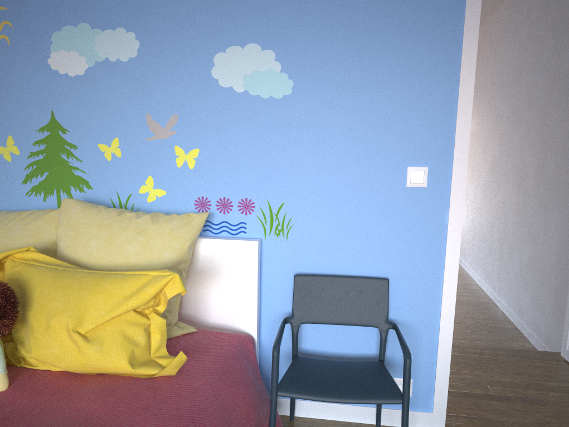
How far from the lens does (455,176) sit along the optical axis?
6.44ft

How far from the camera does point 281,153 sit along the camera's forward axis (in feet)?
6.79

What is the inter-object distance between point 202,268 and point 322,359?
63cm

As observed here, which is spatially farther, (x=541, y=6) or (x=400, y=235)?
(x=541, y=6)

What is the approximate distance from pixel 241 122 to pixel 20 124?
1016mm

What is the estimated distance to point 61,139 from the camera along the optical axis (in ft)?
7.26

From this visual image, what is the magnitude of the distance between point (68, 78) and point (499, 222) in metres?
4.33

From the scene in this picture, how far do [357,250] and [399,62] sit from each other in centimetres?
76

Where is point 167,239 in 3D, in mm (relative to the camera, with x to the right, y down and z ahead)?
(-452, 100, 1903)

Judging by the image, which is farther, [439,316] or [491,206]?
[491,206]

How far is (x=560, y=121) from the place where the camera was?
3666 mm

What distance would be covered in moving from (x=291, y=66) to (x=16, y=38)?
1.21 meters

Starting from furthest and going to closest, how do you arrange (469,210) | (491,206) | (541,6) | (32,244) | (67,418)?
(469,210), (491,206), (541,6), (32,244), (67,418)

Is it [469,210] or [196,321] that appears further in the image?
[469,210]

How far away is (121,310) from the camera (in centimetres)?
152

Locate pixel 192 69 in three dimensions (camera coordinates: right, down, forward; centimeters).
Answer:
(-38, -60, 209)

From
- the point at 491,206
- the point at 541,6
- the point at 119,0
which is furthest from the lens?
the point at 491,206

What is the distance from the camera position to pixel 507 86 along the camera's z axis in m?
5.10

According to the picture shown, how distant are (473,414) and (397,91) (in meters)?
1.49

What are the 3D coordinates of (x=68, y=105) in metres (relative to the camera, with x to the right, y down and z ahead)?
(-0.95, -0.47, 2.19)

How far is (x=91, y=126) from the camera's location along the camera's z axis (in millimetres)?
2183

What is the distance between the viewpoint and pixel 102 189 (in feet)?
7.25

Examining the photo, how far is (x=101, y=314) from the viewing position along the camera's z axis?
1.52m
